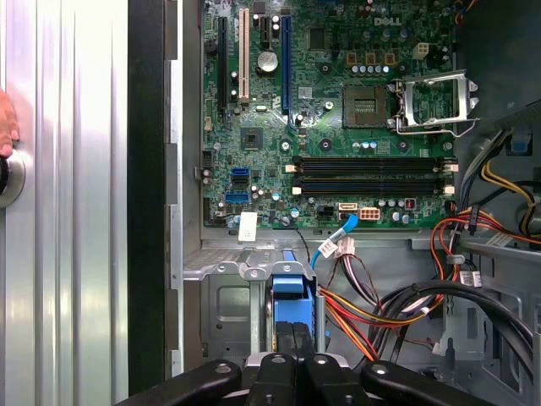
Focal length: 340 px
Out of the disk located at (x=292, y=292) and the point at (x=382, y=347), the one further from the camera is the point at (x=382, y=347).
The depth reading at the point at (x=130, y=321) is 16.8 cm.
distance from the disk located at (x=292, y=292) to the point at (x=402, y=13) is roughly 29.8 cm
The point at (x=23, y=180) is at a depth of 34.6 cm.
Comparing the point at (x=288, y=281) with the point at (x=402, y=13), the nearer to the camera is the point at (x=288, y=281).
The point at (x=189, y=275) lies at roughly 18.9 cm from the camera.
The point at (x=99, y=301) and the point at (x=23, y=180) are 15.0 cm apart.
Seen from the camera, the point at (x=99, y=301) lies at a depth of 34.6 cm.
